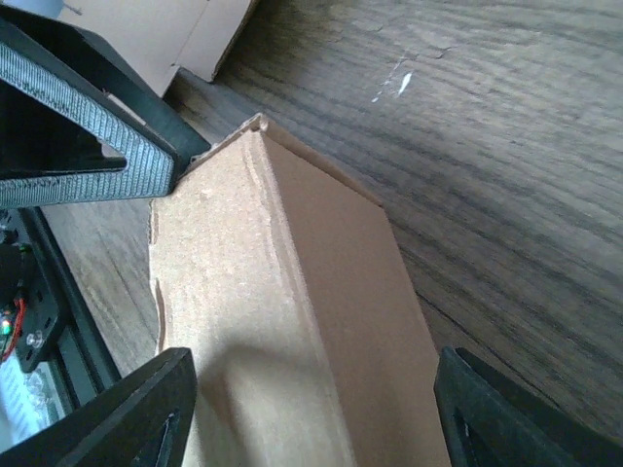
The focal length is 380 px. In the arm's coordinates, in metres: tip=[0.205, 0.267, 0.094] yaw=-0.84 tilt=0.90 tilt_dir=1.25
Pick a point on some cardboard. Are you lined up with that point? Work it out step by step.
Cardboard: at (279, 279)
Spot straight below the gripper: (315, 370)
Error right in the picture ≈ -0.004 m
Error up in the picture ≈ 0.022 m
Picture right, in the arm's axes = (cos(yaw), sin(yaw)) = (cos(-0.84), sin(-0.84)) = (0.667, -0.745)
Picture up, in the arm's axes = (-sin(yaw), cos(yaw)) = (0.745, 0.667)
Move = error right × picture right + error up × picture up = -0.004 × (0.667, -0.745) + 0.022 × (0.745, 0.667) = (0.014, 0.018) m
Goal = tip + move = (0.205, 0.267) + (0.014, 0.018) = (0.219, 0.285) m
Length of the move = √(0.014² + 0.018²) = 0.023 m
Lined up (within 0.02 m)? 0.023 ≥ 0.02, so no
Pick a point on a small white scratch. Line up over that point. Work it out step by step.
Small white scratch: at (407, 77)
Spot straight below the gripper: (315, 370)
Error right in the picture ≈ 0.008 m
Error up in the picture ≈ 0.142 m
Picture right, in the arm's axes = (cos(yaw), sin(yaw)) = (cos(-0.84), sin(-0.84)) = (0.667, -0.745)
Picture up, in the arm's axes = (-sin(yaw), cos(yaw)) = (0.745, 0.667)
Move = error right × picture right + error up × picture up = 0.008 × (0.667, -0.745) + 0.142 × (0.745, 0.667) = (0.111, 0.089) m
Goal = tip + move = (0.205, 0.267) + (0.111, 0.089) = (0.316, 0.356) m
Length of the move = √(0.111² + 0.089²) = 0.142 m
Lined up before the move (within 0.02 m)? 0.142 ≥ 0.02, so no
